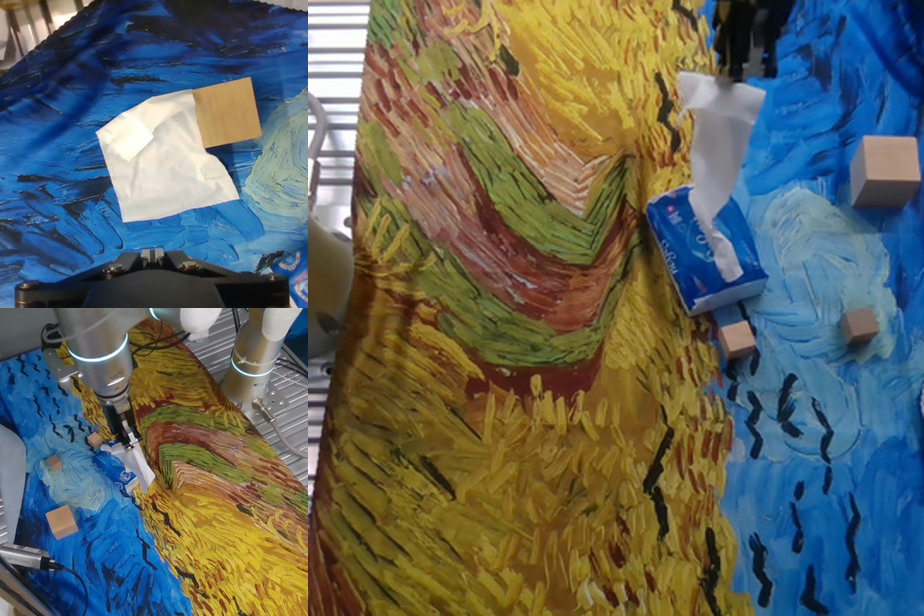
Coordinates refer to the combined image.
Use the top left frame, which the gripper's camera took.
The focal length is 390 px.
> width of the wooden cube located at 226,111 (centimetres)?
5.8 cm.
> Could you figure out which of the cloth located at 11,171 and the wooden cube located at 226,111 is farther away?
The cloth.
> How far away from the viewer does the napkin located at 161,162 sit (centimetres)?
43.6 cm.
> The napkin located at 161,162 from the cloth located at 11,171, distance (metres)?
0.181 m.
